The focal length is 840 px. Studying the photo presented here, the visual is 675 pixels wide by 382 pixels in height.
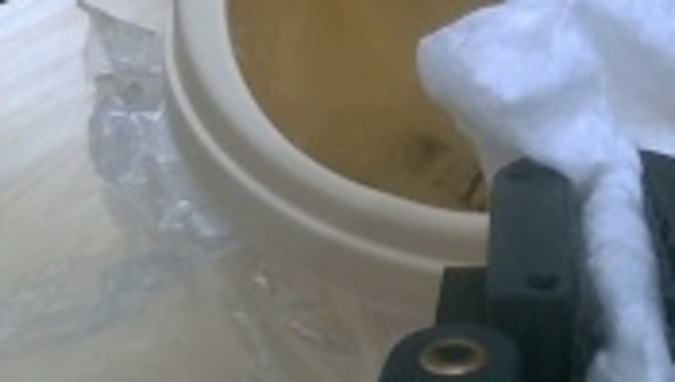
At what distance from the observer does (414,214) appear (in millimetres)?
138

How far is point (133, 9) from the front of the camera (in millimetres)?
401

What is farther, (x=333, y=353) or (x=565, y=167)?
(x=333, y=353)

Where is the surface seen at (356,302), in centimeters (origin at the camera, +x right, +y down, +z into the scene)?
(0.4, 2.0, 15.5)

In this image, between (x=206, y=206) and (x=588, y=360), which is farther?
(x=206, y=206)

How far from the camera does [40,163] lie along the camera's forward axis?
1.116ft

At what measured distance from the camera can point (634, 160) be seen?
0.10 m

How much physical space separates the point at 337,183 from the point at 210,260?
0.04 meters

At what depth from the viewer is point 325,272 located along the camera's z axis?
0.15m

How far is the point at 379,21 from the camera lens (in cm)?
18.9

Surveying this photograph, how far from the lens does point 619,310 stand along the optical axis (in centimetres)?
8.0

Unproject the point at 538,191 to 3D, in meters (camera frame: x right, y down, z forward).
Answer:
(0.023, 0.000, 0.092)

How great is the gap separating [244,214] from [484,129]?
65 mm

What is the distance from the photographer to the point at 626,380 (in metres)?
0.08

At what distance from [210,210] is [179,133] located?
0.02m

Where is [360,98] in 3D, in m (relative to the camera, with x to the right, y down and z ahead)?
(0.008, -0.029, 0.263)

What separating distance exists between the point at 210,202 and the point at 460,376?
0.10m

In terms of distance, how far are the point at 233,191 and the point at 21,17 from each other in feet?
0.91

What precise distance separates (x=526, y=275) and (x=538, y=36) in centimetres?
3.7

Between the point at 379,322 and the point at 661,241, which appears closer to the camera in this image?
the point at 661,241

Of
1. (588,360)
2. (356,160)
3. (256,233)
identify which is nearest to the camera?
(588,360)

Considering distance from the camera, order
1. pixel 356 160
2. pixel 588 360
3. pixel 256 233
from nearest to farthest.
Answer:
pixel 588 360 → pixel 256 233 → pixel 356 160

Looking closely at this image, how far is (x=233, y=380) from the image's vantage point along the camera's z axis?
280mm
